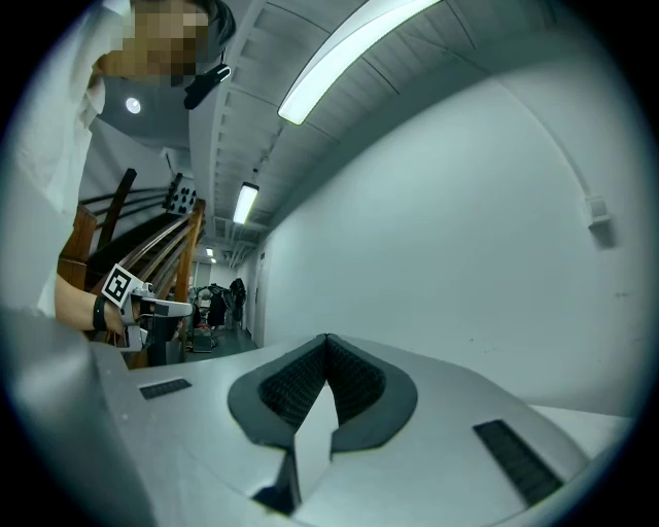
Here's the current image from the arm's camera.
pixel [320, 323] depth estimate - 112.5 cm
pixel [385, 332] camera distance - 69.1 cm
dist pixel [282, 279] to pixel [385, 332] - 151.0 cm
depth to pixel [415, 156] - 68.1 cm
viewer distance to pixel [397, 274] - 69.9 cm
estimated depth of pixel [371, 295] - 80.4 cm
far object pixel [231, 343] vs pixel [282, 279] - pixel [231, 343]
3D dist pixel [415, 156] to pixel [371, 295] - 79.6 cm
